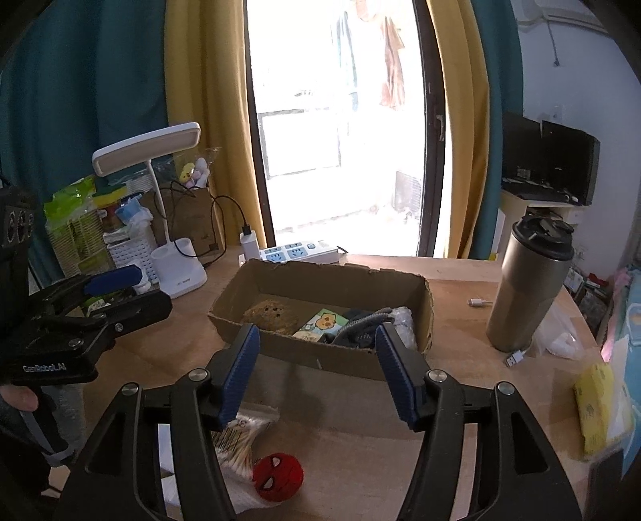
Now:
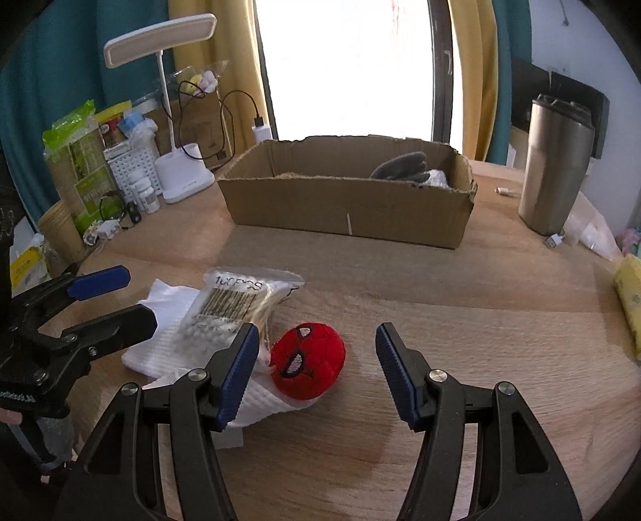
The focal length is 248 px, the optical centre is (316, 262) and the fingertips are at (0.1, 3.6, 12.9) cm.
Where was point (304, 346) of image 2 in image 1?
[274, 472]
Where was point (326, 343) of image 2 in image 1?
[290, 472]
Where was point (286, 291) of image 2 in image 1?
[265, 425]
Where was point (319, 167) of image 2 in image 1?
[300, 289]
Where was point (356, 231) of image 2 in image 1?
[325, 368]
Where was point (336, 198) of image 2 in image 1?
[306, 350]
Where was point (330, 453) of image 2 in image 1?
out of view
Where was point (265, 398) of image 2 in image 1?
[248, 500]
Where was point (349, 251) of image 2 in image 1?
[317, 387]
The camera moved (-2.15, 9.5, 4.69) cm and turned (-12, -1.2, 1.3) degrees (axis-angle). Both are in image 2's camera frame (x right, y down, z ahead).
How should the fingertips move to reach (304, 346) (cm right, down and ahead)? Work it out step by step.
Same point in image 1: (274, 472)
Lens distortion: too large to triangulate
Depth by eye ~ 13.6 cm
Right of the camera ~ -0.7 cm
Down from the camera ~ 4.8 cm
From the fingertips = (right, down, depth) - fingertips = (-0.7, 4.8, 13.6) - (0.1, 3.6, 12.9) = (-0.8, 1.2, 0.7) cm
Would closing now pinch that exact spot? maybe
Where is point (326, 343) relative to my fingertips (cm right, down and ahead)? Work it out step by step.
Same point in image 1: (290, 472)
Lens distortion: too large to triangulate
Depth by eye ~ 13.8 cm
Right of the camera ~ 0.6 cm
Down from the camera ~ 4.7 cm
From the fingertips = (right, down, depth) - fingertips = (0.6, 4.7, 13.8) - (0.1, 3.6, 12.9) = (0.5, 1.1, 0.9) cm
Would closing now pinch that exact spot? maybe
